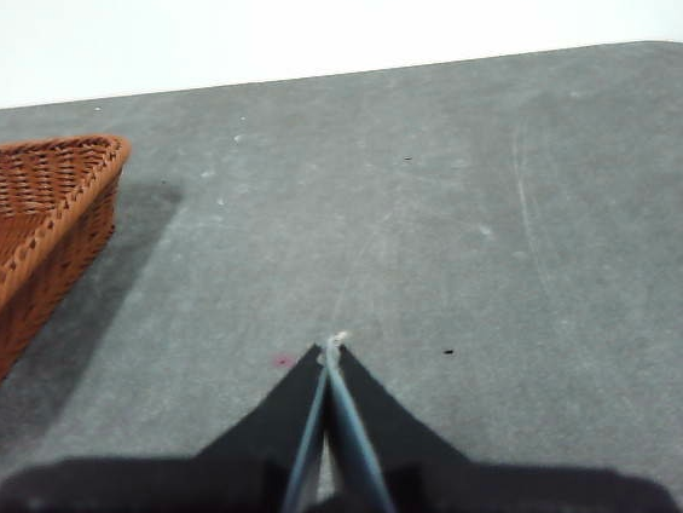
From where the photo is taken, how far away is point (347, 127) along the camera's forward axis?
0.56 m

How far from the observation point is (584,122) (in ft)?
1.67

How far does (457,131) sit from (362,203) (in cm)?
15.9

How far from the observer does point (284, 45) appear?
0.70 m

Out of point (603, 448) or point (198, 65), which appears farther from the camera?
point (198, 65)

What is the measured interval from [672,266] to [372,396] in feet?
0.98

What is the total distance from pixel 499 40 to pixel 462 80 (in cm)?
10.9

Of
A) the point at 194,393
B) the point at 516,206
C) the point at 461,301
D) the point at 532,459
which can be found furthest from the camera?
the point at 516,206

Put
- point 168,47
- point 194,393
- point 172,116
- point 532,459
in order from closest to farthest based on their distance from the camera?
point 532,459, point 194,393, point 172,116, point 168,47

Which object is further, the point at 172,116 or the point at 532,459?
the point at 172,116

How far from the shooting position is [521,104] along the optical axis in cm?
56.2

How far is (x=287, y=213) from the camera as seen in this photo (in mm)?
425

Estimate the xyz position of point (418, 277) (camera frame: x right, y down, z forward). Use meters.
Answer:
(0.049, 0.013, 0.344)

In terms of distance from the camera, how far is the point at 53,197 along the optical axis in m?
0.44

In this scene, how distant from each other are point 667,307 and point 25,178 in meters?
0.46

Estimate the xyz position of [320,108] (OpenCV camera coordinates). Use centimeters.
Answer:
(-2.3, -16.9, 61.9)

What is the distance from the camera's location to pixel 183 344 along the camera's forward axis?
31.4 centimetres

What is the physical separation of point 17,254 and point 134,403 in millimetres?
101

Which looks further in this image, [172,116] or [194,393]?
[172,116]

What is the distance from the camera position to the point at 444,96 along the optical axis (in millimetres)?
607

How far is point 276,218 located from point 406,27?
0.40 metres

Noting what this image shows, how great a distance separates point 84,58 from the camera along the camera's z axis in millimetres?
707

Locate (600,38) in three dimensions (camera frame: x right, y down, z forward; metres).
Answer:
(0.330, -0.279, 0.701)
